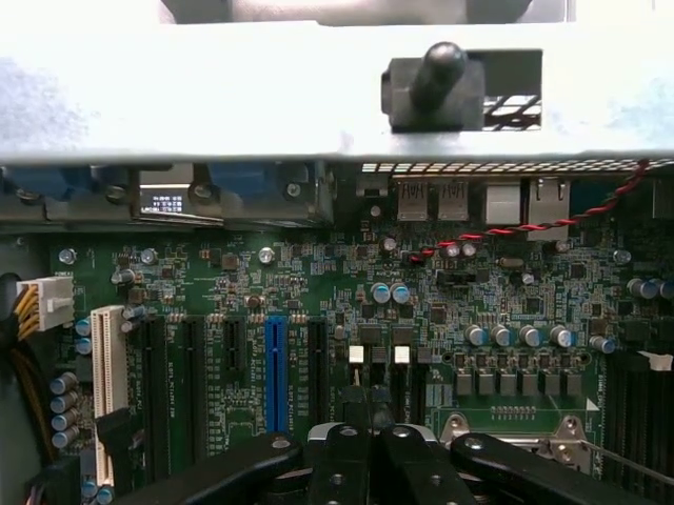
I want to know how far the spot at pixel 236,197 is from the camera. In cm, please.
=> 9.2
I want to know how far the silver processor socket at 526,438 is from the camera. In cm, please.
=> 19.9
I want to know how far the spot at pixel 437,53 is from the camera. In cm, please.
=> 4.1
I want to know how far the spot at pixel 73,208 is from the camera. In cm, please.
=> 9.4
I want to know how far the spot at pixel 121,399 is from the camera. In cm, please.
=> 20.1
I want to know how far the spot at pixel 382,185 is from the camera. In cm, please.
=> 17.0
